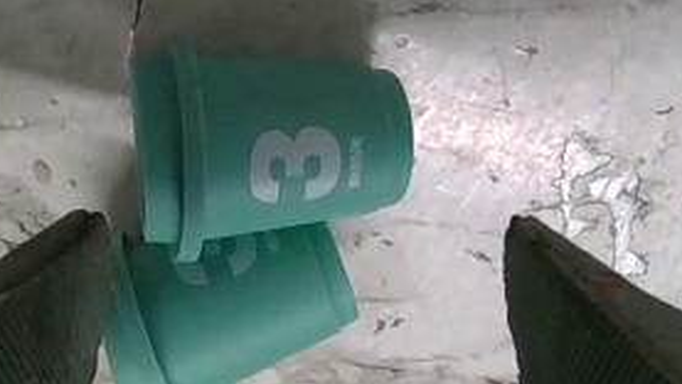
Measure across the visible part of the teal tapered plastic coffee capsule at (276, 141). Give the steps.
Actual size ≈ 4.4 cm
Edges: (139, 153), (411, 130)
Size in pixels = √((411 − 139)² + (153 − 130)²) = 273 px
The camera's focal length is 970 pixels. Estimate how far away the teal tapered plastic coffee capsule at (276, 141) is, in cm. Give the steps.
Distance from the camera = focal length × actual size / size in pixels = 970 × 4.4 / 273 = 15.6 cm
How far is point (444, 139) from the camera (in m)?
0.183
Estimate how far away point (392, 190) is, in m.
0.160
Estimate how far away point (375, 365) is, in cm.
21.0
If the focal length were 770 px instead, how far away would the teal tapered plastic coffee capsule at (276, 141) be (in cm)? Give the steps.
Distance from the camera = focal length × actual size / size in pixels = 770 × 4.4 / 273 = 12.4 cm
